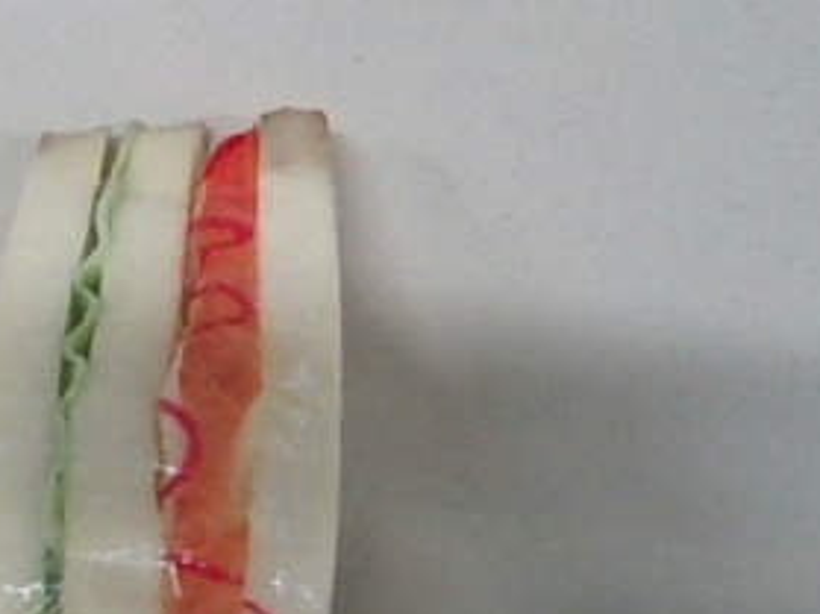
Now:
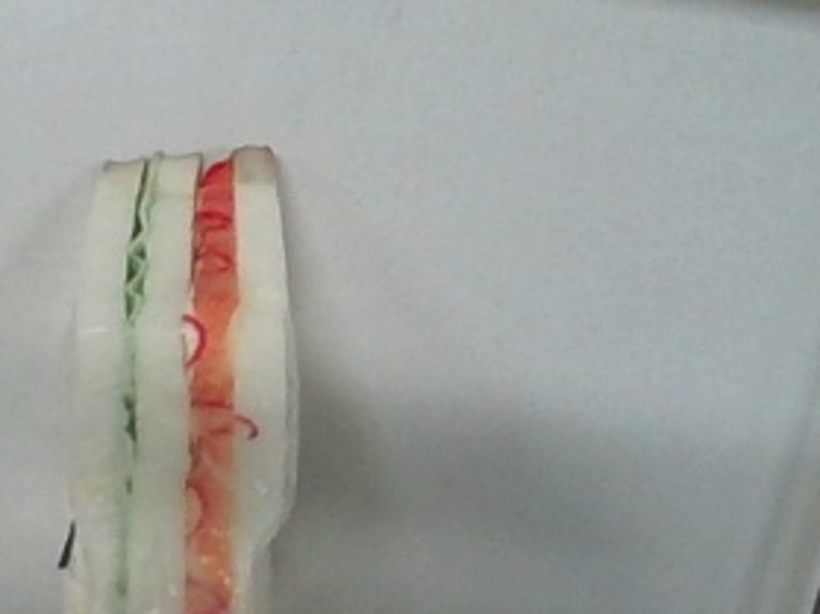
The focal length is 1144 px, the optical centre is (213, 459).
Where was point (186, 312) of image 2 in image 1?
[167, 397]
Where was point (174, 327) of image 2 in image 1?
[145, 421]
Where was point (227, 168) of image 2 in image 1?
[249, 146]
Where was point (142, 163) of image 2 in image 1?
[105, 136]
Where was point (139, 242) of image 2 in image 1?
[93, 264]
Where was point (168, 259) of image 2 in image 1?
[141, 298]
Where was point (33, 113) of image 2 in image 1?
out of view
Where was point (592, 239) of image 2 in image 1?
out of view
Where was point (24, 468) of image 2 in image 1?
out of view
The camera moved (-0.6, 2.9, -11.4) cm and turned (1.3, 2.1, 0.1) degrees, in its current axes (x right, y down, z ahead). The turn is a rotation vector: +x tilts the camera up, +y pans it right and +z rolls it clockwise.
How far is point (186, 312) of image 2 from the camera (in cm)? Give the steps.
In image 1: (167, 397)
Lens distortion: small
With the camera's turn undone = (167, 397) rotated by (-1.3, -2.1, -0.1) degrees = (125, 423)
Disparity in y = 423 - 312 = 111 px
Pixels from centre = 423 - 459 = -36 px
Depth = (focal length · move down - pixels from centre · move ahead) / disparity = (1144 · 2.9 - (-36) · (-11.4)) / 111 = (3317.6 - 410.4) / 111 = 2907.2 / 111 = 26.2 cm
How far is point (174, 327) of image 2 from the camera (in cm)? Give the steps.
In image 1: (145, 421)
Lens distortion: small
With the camera's turn undone = (145, 421) rotated by (-1.3, -2.1, -0.1) degrees = (103, 447)
Disparity in y = 447 - 327 = 120 px
Pixels from centre = 447 - 459 = -12 px
Depth = (focal length · move down - pixels from centre · move ahead) / disparity = (1144 · 2.9 - (-12) · (-11.4)) / 120 = (3317.6 - 136.8) / 120 = 3180.8 / 120 = 26.5 cm
